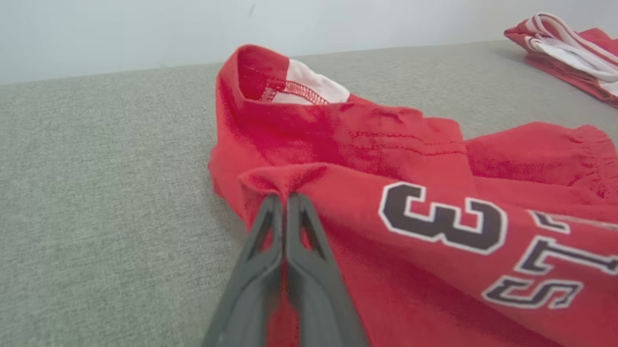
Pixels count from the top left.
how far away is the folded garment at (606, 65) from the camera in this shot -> 0.387 m
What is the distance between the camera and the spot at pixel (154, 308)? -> 0.134 m
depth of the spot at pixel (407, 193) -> 0.113 m
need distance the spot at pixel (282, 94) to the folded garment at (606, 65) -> 0.386 m
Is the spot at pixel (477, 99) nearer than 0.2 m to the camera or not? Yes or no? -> no
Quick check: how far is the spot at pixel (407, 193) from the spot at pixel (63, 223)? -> 0.153 m
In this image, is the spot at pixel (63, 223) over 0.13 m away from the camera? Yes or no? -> yes
